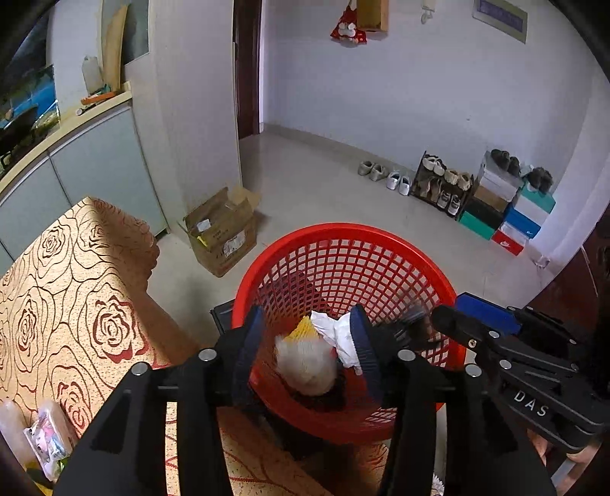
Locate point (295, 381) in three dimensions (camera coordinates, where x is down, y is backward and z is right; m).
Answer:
(0.143, -0.235, -0.011)

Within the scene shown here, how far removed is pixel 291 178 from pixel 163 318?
142.4cm

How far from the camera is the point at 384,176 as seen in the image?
156.4cm

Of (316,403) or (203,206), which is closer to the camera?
(316,403)

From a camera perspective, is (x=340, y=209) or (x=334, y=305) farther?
(x=340, y=209)

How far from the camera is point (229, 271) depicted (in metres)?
1.001

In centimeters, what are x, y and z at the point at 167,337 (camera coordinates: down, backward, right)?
(7.5, -17.4, -12.2)

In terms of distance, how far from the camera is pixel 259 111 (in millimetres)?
1932

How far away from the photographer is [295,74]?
154.6cm

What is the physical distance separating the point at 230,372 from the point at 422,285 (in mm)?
218

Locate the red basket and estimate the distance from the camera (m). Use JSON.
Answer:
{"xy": [345, 233], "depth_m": 0.245}

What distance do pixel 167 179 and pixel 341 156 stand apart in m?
1.397

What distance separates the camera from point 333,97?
1.553m

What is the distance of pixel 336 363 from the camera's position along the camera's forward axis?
280 mm

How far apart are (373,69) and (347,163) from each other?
0.784 m

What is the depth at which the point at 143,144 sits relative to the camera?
0.707 m

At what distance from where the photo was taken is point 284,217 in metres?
1.255

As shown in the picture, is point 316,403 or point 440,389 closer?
point 440,389
